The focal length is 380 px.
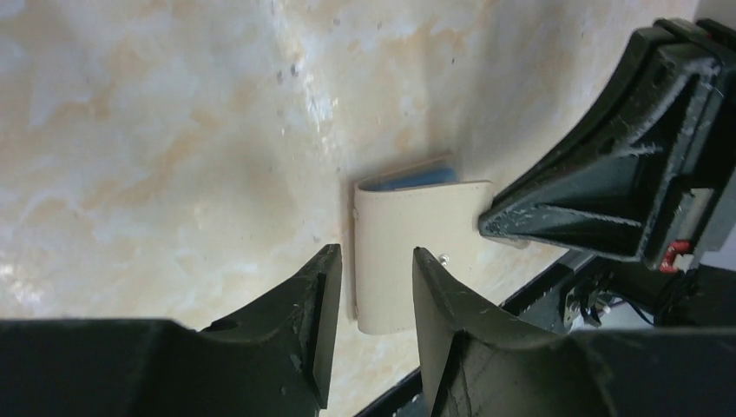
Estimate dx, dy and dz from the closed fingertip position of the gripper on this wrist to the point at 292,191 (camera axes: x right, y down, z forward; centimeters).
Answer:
(-4.0, -2.8, 3.6)

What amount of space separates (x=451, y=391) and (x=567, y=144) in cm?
16.4

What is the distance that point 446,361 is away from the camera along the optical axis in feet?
0.24

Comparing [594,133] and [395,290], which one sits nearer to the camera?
[594,133]

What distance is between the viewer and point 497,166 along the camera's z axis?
265 mm

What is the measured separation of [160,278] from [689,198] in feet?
0.76

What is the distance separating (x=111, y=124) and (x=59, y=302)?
76 mm

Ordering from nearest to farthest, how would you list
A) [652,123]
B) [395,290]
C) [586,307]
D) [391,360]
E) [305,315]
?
1. [305,315]
2. [652,123]
3. [395,290]
4. [391,360]
5. [586,307]

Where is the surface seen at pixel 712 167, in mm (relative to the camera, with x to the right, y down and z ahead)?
(141, -17, 155)

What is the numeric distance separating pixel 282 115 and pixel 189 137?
3.9 centimetres

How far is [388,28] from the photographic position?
6.93 inches

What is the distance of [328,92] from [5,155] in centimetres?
11.8

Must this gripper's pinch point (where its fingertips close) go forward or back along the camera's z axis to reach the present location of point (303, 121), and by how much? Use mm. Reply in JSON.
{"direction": "forward", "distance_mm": 24}

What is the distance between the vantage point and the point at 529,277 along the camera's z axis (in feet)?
1.21

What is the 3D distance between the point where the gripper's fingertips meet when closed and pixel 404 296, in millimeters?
92

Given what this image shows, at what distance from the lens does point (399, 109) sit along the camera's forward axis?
199 millimetres

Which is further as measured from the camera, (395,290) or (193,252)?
(395,290)

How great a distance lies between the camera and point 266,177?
0.573 feet

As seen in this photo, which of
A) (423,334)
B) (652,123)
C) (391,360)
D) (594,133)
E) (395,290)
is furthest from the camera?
(391,360)

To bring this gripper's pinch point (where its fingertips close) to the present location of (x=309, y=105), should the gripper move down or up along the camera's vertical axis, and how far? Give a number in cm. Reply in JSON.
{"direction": "up", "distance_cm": 6.6}

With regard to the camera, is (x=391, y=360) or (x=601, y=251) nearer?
(x=601, y=251)

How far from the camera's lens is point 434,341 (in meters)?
0.09

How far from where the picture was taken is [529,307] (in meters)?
0.39

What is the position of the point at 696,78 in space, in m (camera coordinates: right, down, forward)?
(0.120, -0.048, 0.138)

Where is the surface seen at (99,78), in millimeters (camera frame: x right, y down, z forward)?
(-94, -44, 126)

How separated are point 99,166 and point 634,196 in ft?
0.77

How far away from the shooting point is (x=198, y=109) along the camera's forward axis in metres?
0.15
